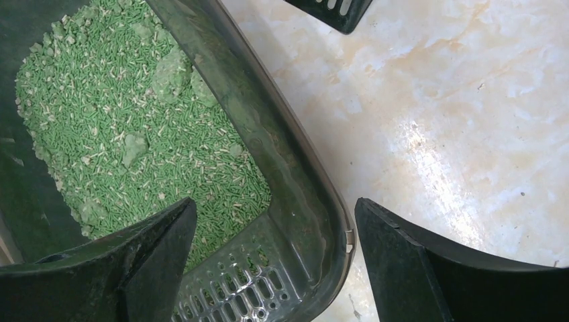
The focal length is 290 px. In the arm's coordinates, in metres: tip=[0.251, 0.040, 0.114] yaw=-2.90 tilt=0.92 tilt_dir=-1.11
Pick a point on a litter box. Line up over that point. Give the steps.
Litter box: at (271, 278)
Spot straight below the gripper: (284, 199)
Error right in the picture ≈ -0.011 m
Error up in the picture ≈ -0.050 m
Picture right, in the arm's axes = (cos(yaw), sin(yaw)) = (cos(-2.90), sin(-2.90)) = (-0.971, -0.239)
Picture up, in the arm's axes = (-sin(yaw), cos(yaw)) = (0.239, -0.971)
Move = error right × picture right + error up × picture up = -0.011 × (-0.971, -0.239) + (-0.050) × (0.239, -0.971) = (-0.001, 0.051) m
Target = tip + move = (0.251, 0.040) + (-0.001, 0.051) = (0.250, 0.091) m
Distance to move = √((-0.001)² + 0.051²) = 0.051 m
Lined up before the move (within 0.02 m)? 0.051 ≥ 0.02, so no
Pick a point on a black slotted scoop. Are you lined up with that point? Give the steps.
Black slotted scoop: at (340, 13)
Spot straight below the gripper: (284, 199)
Error right in the picture ≈ 0.025 m
Error up in the picture ≈ 0.141 m
Picture right, in the arm's axes = (cos(yaw), sin(yaw)) = (cos(-2.90), sin(-2.90)) = (-0.971, -0.239)
Picture up, in the arm's axes = (-sin(yaw), cos(yaw)) = (0.239, -0.971)
Move = error right × picture right + error up × picture up = 0.025 × (-0.971, -0.239) + 0.141 × (0.239, -0.971) = (0.009, -0.143) m
Target = tip + move = (0.251, 0.040) + (0.009, -0.143) = (0.260, -0.103) m
Distance to move = √(0.009² + (-0.143)²) = 0.143 m
Lined up (within 0.02 m)? 0.143 ≥ 0.02, so no
